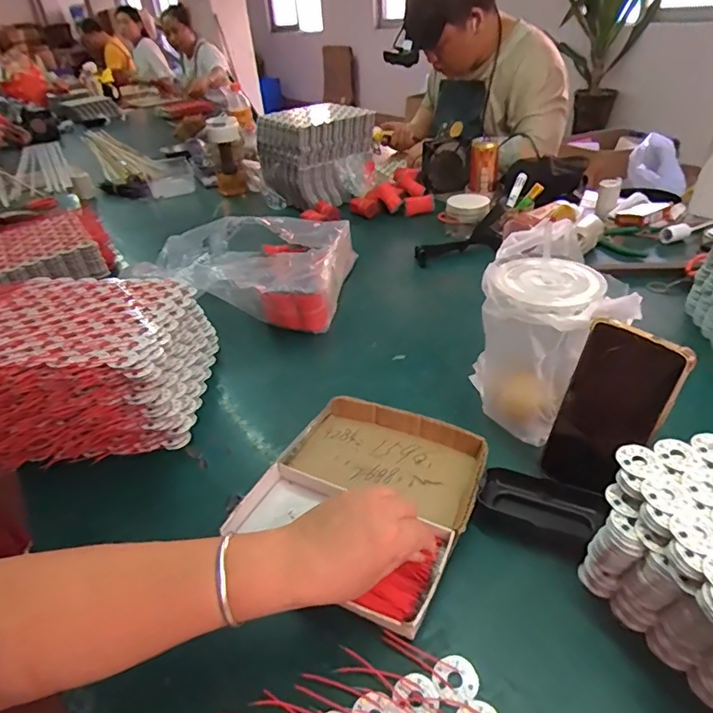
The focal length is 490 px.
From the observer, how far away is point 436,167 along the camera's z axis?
112.7 centimetres

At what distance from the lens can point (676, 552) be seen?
313mm

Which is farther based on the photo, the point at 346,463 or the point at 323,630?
the point at 346,463

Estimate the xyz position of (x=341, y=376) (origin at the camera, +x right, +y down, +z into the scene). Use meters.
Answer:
(-0.020, 0.027, 0.655)

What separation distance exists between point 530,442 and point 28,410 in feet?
1.724

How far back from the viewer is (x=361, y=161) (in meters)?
1.109

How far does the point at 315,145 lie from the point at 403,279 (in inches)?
16.22

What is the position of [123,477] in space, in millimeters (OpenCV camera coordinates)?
(-262, 136, 553)

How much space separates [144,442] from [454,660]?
0.389 meters

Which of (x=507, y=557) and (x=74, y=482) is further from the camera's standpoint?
(x=74, y=482)

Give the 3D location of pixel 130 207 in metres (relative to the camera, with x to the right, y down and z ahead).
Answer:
(-0.612, -0.403, 1.332)

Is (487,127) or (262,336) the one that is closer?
(262,336)

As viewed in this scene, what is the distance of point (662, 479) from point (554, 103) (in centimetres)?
108.5

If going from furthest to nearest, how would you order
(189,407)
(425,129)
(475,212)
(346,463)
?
(425,129) > (475,212) > (189,407) > (346,463)

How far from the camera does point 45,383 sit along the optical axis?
50.7 cm

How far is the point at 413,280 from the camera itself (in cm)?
85.7

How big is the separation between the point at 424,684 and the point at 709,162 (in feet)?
6.493

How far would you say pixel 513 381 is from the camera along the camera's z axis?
20.41 inches

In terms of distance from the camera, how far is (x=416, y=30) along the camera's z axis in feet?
3.737

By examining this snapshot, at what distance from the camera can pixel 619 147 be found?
86.87 inches

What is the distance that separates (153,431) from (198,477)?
0.075m

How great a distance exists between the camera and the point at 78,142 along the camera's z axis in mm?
2256

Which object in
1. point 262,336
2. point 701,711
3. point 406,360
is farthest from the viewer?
point 262,336
